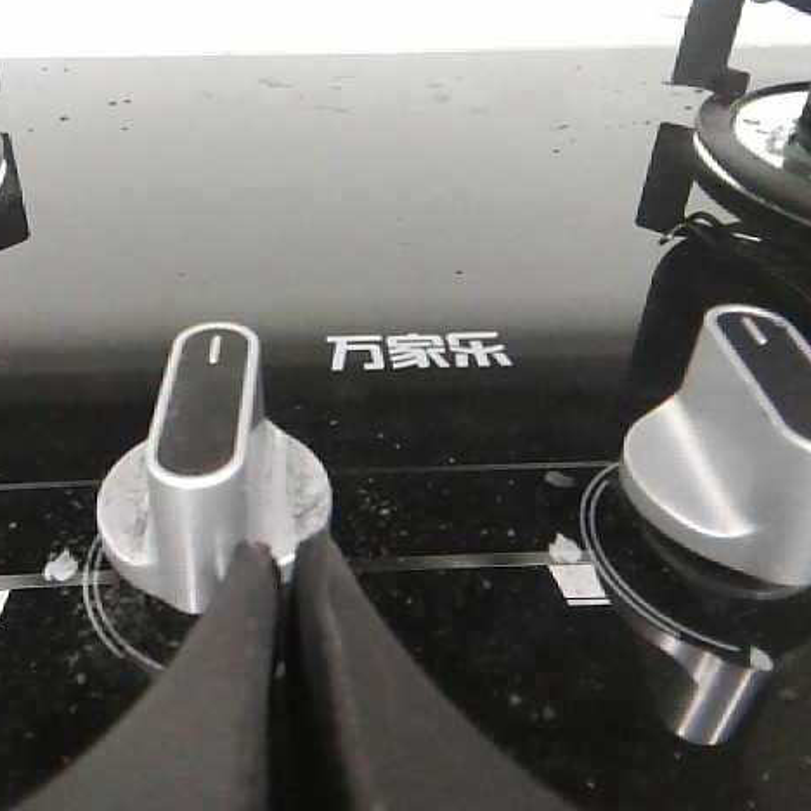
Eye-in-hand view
1. Tell me how far into the scene the silver knob at (208, 456) sits, measured from the camera.
13.0 centimeters.
2. alignment move for the silver knob at (208, 456)?
Left 1.1 centimeters and up 1.2 centimeters.
